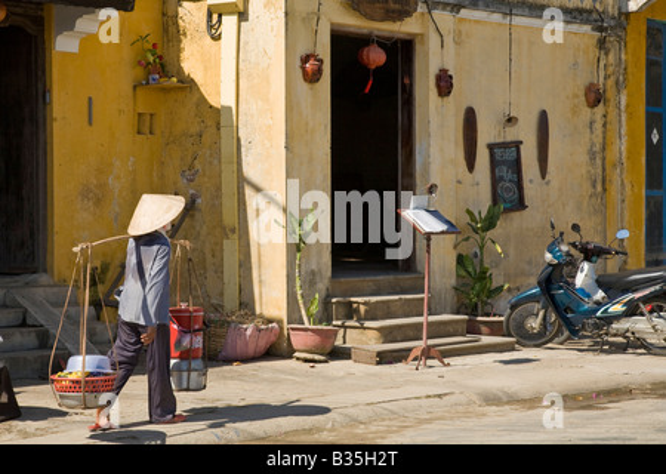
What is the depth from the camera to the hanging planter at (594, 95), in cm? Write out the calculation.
Edges: (593, 82), (593, 108)
Actual span parallel to the image plane ≈ 34.3 cm
Apparent span = 108 - 82 = 26 px
Focal length ≈ 1140 px
Distance = focal length × actual span / apparent span = 1140 × 34.3 / 26 = 1503.9 cm
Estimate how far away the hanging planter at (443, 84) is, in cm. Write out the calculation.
Edges: (443, 67), (444, 97)
Actual span parallel to the image plane ≈ 35.1 cm
Apparent span = √((444 - 443)² + (97 - 67)²) = 30 px
Distance = focal length × actual span / apparent span = 1140 × 35.1 / 30 = 1333.8 cm
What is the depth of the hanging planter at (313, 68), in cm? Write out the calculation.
Edges: (311, 52), (311, 84)
Actual span parallel to the image plane ≈ 33.6 cm
Apparent span = 84 - 52 = 32 px
Distance = focal length × actual span / apparent span = 1140 × 33.6 / 32 = 1197.0 cm
